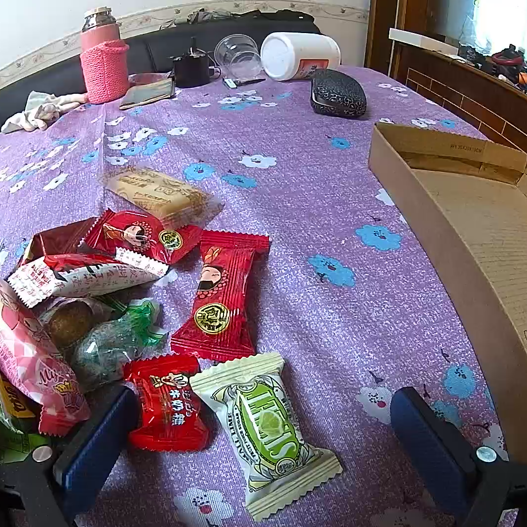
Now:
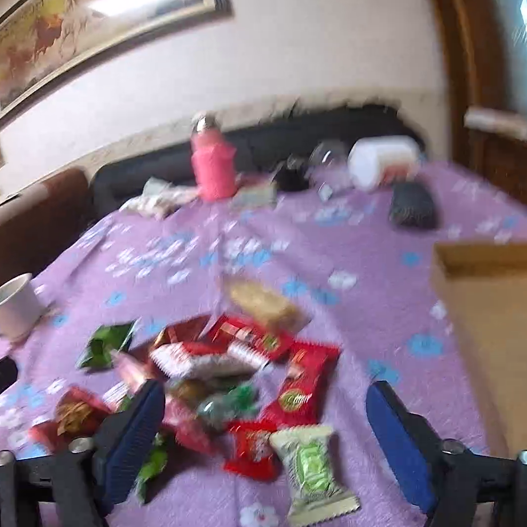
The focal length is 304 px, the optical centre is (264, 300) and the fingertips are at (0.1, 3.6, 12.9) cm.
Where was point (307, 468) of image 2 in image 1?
[261, 427]
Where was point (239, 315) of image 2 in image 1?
[126, 210]
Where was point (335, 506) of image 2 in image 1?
[311, 475]
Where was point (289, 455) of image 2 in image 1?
[226, 406]
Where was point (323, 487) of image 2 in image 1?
[293, 454]
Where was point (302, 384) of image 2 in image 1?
[224, 294]
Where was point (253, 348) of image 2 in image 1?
[148, 250]
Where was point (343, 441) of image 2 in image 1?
[299, 373]
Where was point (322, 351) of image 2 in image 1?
[245, 246]
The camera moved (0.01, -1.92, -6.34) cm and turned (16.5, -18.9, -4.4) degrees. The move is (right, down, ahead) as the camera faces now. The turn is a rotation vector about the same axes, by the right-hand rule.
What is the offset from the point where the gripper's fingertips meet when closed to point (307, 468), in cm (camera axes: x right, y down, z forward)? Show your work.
Same point in image 1: (261, 427)
Lens distortion: too large to triangulate
Depth ≈ 13.3 cm
Right of the camera ≈ 2.1 cm
Down from the camera ≈ 8.3 cm
Offset = (right, down, depth) - fingertips = (2.1, 8.3, 13.3) - (0.1, 3.6, 12.9) = (2.0, 4.7, 0.4) cm
Between the fingers? no
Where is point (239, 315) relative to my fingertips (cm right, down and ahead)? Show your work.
Same point in image 1: (126, 210)
Lens distortion: too large to triangulate
Depth ≈ 26.5 cm
Right of the camera = (x - centre x) × depth / focal length = (239 - 264) × 26.5 / 304 = -2.2 cm
Down from the camera = (y - centre y) × depth / focal length = (315 - 300) × 26.5 / 304 = 1.3 cm
Offset = (right, down, depth) - fingertips = (-2.2, 1.3, 26.5) - (0.1, 3.6, 12.9) = (-2.3, -2.3, 13.6) cm
Between the fingers? no
